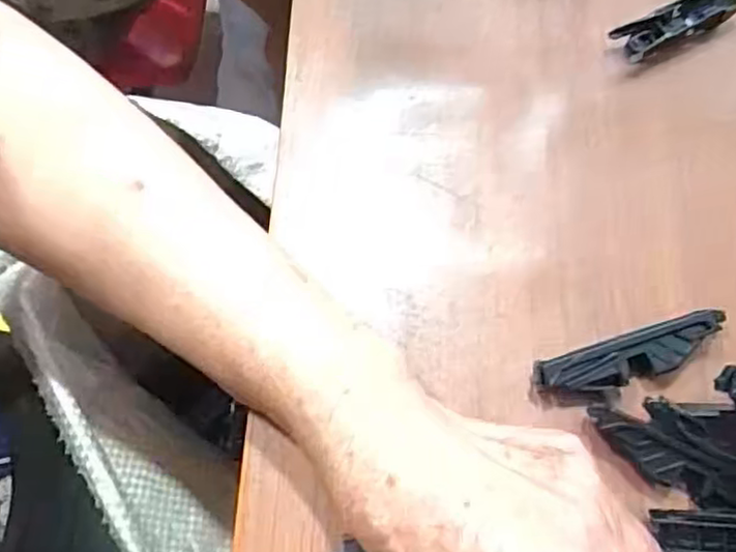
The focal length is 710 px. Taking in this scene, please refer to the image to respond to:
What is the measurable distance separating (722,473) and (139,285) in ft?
0.742

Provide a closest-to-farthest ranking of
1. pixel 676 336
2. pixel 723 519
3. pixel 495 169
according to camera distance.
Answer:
pixel 723 519 < pixel 676 336 < pixel 495 169

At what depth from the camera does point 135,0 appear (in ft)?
1.712

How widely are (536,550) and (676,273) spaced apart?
14.9 centimetres

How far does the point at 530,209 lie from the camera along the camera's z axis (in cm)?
32.1

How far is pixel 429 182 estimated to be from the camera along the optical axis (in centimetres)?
32.6

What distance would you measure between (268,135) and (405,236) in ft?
0.455

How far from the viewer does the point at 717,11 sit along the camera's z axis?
1.098ft

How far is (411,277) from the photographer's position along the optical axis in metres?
0.304

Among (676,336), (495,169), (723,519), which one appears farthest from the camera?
(495,169)

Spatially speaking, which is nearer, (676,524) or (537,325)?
(676,524)

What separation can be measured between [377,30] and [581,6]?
0.104 m

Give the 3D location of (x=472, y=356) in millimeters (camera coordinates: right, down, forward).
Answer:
(43, 34, 292)

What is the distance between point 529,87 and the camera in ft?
1.116

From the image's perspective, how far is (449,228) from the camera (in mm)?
317

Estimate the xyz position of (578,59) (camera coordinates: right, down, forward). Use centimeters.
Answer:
(10.4, -10.7, 34.2)

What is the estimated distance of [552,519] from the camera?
22.0 cm

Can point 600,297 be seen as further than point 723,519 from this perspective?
Yes

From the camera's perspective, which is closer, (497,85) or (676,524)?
(676,524)

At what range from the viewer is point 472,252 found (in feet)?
1.025

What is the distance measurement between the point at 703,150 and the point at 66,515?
0.368 m

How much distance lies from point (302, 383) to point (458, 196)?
129 millimetres

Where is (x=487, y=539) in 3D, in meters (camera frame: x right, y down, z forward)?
(0.037, 0.081, 0.217)
